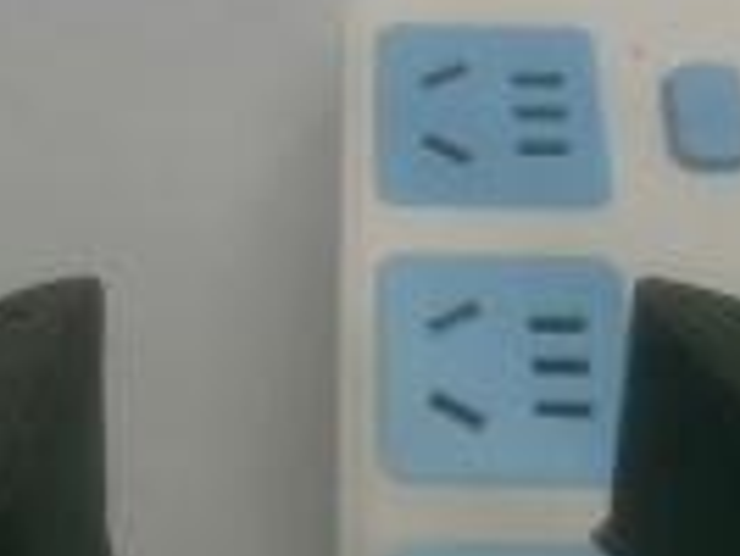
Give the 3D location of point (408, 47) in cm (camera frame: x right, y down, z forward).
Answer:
(0.6, -3.6, 19.2)

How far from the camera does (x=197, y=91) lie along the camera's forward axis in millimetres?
221

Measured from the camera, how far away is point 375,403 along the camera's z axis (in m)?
0.163

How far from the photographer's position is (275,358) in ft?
0.648

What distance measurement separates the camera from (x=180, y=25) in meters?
0.229

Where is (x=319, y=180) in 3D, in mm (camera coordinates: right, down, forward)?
(-9, -17, 214)

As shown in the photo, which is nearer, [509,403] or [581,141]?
[509,403]

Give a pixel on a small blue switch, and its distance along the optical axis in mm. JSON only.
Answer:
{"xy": [703, 119], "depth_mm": 185}

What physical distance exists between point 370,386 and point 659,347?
0.241ft

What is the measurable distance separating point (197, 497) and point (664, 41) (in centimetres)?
10.2

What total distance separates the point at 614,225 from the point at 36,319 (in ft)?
0.347

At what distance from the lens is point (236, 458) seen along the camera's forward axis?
0.189 meters

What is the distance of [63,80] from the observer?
221 millimetres

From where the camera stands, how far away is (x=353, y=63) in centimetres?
19.0

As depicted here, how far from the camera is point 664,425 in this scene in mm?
94

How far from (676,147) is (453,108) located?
0.109ft

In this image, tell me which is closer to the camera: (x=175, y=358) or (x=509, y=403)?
(x=509, y=403)
